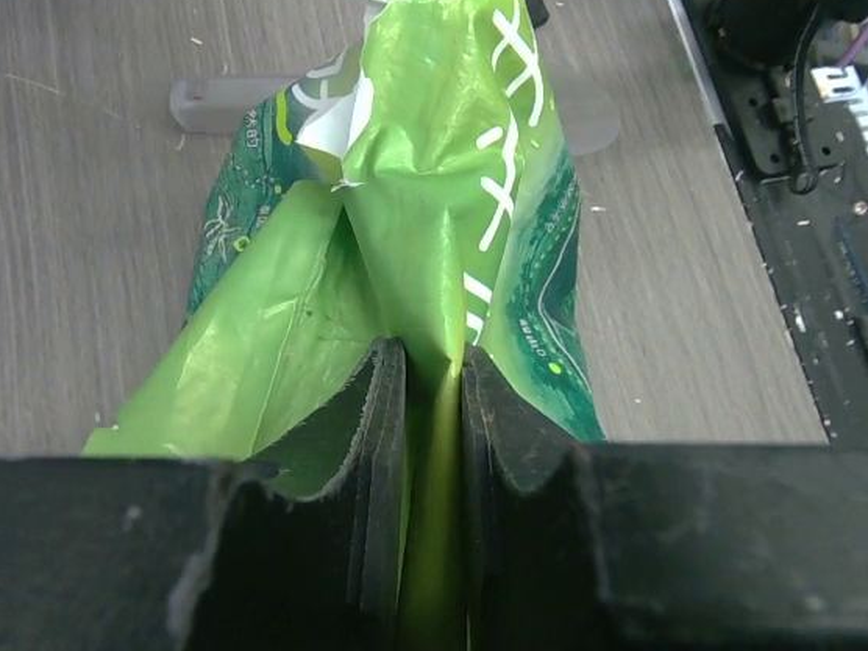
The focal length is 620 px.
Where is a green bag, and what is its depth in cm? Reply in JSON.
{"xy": [397, 195], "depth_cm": 14.4}
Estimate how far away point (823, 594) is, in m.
0.030
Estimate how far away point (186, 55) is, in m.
0.337
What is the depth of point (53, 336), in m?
0.285
